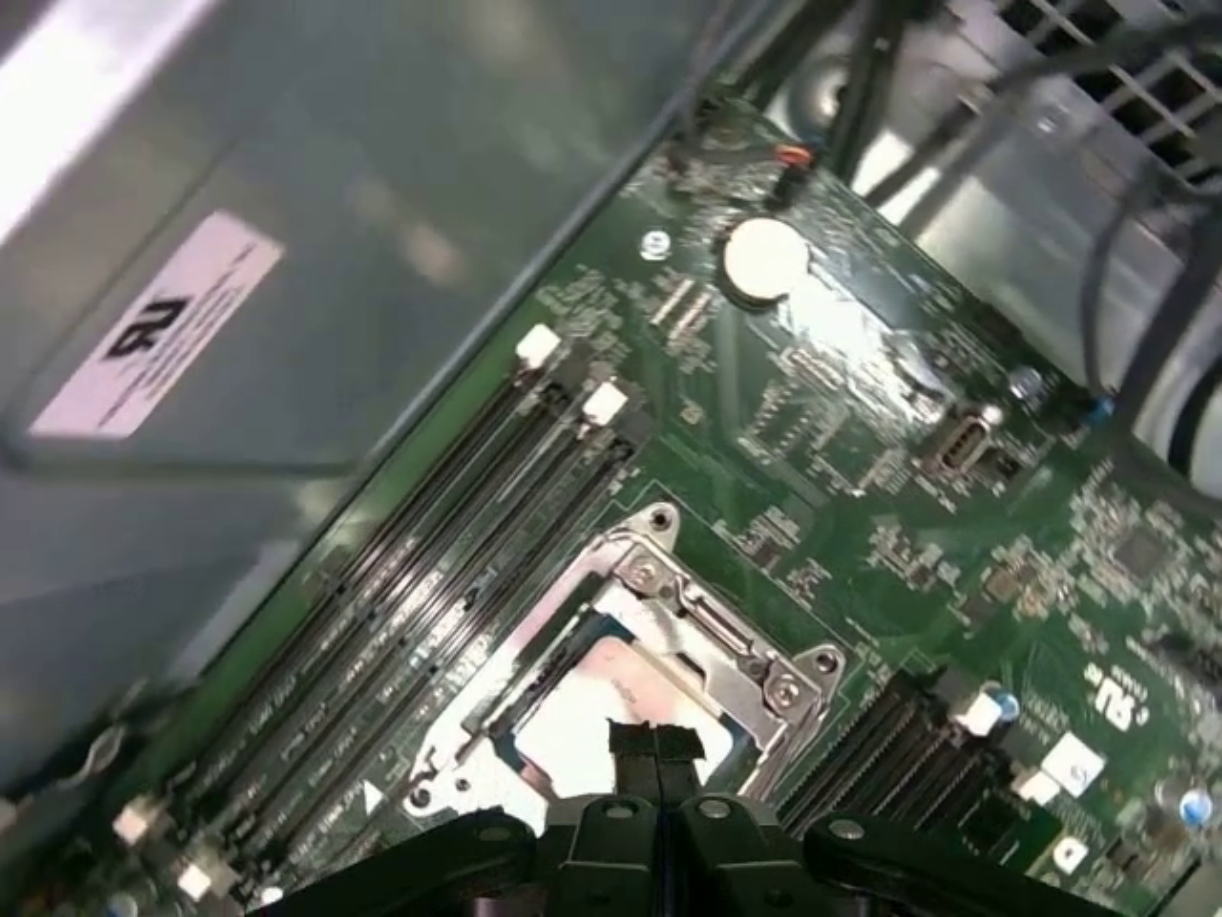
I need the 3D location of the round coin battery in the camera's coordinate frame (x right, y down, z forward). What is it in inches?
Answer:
(1.5, -2.1, 7.4)
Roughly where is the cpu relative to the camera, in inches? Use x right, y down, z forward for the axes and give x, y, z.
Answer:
(-0.2, 2.3, 7.3)
